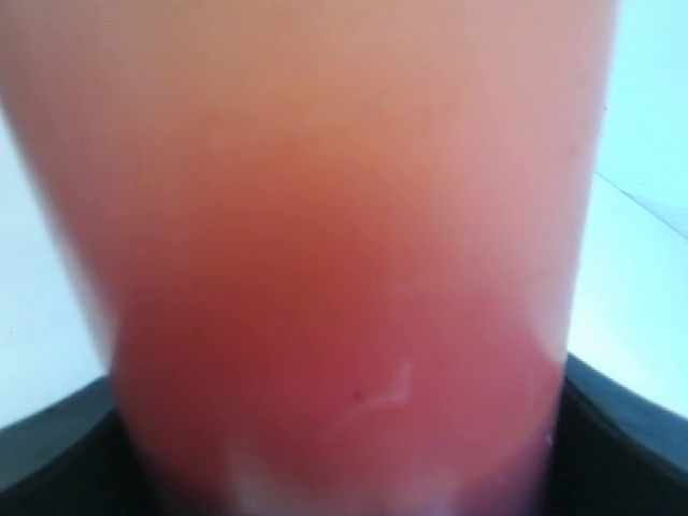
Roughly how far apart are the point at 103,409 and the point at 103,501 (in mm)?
13

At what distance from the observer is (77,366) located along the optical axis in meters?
0.348

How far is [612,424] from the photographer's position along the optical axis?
77 millimetres

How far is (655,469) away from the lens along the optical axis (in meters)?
0.068

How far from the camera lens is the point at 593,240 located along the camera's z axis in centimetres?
44.5

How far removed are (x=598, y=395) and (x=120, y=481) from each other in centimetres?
7.6

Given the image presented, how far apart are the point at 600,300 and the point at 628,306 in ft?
0.063

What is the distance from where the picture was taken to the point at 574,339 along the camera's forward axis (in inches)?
14.66

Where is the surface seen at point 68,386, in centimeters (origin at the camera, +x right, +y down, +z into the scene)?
(-17.3, 9.4, 33.7)

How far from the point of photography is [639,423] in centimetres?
7.6

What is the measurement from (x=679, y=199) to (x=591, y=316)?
5.33 inches

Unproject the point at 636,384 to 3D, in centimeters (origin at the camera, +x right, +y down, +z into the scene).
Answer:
(19.0, 9.5, 34.6)

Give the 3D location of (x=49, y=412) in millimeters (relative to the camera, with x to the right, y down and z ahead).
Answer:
(-44, 26, 80)

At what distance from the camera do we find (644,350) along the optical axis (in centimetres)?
36.7

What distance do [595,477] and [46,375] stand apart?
1.167 feet

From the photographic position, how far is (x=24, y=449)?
0.071 metres

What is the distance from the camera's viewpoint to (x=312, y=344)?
0.066m
